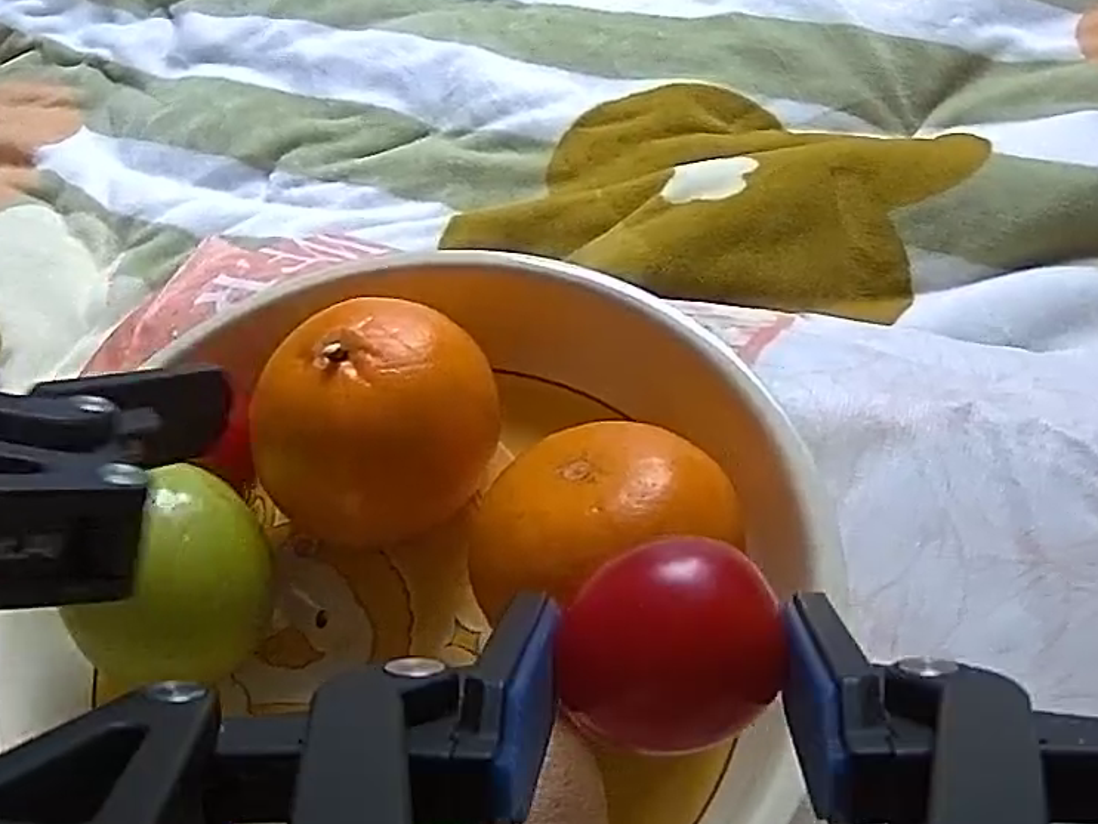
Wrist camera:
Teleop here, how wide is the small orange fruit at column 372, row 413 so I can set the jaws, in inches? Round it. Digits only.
2
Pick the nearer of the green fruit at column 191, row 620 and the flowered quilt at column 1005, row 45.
green fruit
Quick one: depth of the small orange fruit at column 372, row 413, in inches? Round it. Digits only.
9
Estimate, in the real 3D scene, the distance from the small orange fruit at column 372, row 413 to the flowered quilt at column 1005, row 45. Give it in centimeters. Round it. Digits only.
58
